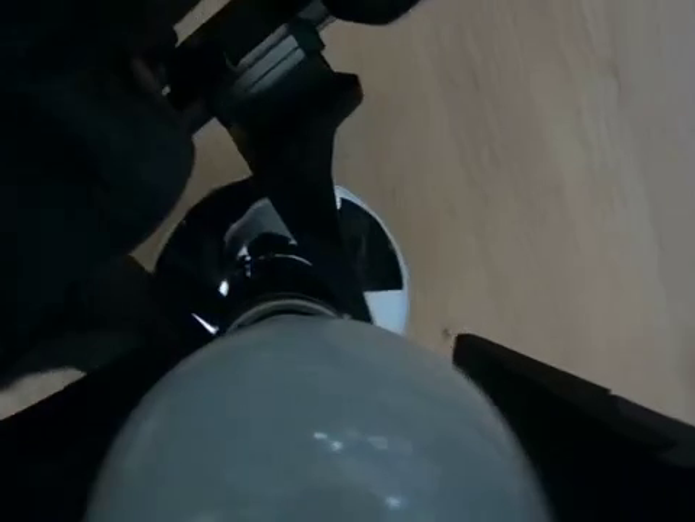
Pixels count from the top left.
Distance of the lightbulb at pixel (314, 421) from the lens? (Unit: mm) Use a full sentence. The scene depth at the lightbulb at pixel (314, 421) is 58 mm.
Which way, and how far, should the hand shift sideways to be centered on the lightbulb at pixel (314, 421)? (Unit: mm) Use a full sentence. Measured left/right from the fingertips, the lightbulb at pixel (314, 421) sits 6 mm left.
